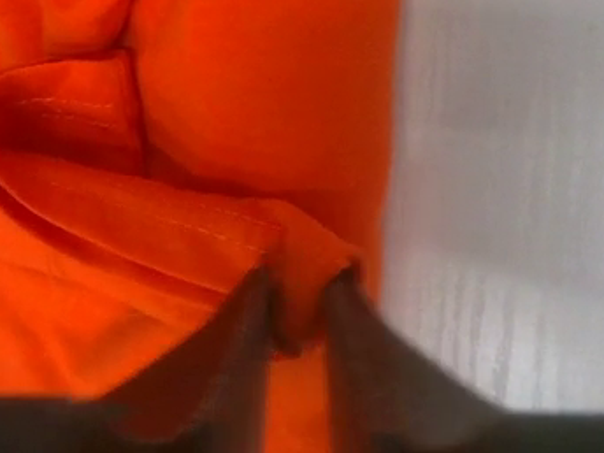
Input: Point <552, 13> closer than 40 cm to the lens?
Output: Yes
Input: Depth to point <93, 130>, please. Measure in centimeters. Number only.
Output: 20.1
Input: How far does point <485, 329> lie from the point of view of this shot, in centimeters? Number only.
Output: 20.2
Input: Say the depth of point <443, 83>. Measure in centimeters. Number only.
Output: 18.9
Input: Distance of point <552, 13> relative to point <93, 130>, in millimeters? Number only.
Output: 132
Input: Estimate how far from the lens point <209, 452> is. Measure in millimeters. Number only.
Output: 56
